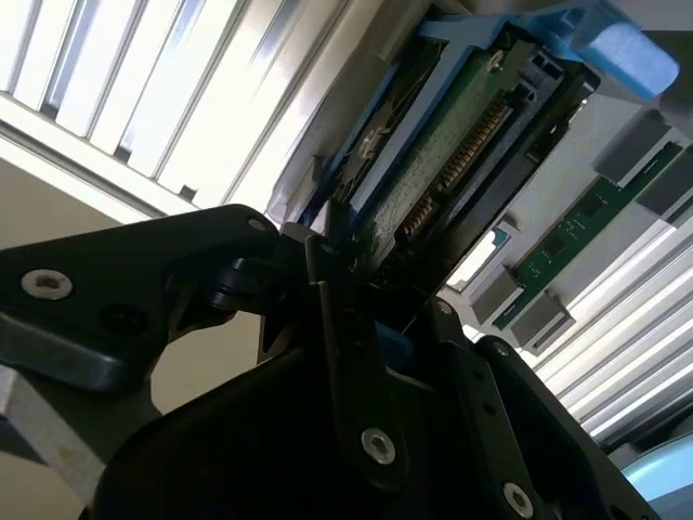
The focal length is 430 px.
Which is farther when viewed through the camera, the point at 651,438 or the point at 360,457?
the point at 651,438

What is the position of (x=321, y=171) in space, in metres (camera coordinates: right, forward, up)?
(-0.013, 0.230, 0.046)

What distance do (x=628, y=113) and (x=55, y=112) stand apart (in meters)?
0.312

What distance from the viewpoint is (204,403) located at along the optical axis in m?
0.070

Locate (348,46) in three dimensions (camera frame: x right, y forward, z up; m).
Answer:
(0.002, 0.215, 0.106)

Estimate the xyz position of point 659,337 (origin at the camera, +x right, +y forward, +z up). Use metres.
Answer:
(0.229, 0.309, -0.058)

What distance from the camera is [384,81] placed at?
0.204 metres

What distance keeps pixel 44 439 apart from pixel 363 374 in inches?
1.99

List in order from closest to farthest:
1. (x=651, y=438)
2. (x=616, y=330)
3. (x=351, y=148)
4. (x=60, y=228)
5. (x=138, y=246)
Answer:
(x=138, y=246)
(x=351, y=148)
(x=60, y=228)
(x=616, y=330)
(x=651, y=438)

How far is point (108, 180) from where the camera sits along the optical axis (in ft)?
0.850

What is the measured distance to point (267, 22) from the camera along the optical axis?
210 millimetres

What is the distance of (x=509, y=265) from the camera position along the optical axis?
0.268 m

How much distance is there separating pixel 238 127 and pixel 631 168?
0.210m

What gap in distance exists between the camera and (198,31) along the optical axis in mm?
214

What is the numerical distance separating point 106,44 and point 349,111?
0.129 m

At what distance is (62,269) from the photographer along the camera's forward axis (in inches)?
2.84

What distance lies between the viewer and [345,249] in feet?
0.470

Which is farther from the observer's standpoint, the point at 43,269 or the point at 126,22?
the point at 126,22

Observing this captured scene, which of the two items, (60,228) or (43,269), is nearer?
(43,269)

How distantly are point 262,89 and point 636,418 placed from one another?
387 millimetres

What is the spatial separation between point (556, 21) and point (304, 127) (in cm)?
15.5

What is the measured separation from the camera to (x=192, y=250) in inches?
3.60

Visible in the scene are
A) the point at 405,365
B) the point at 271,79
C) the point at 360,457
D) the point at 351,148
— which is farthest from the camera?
the point at 271,79
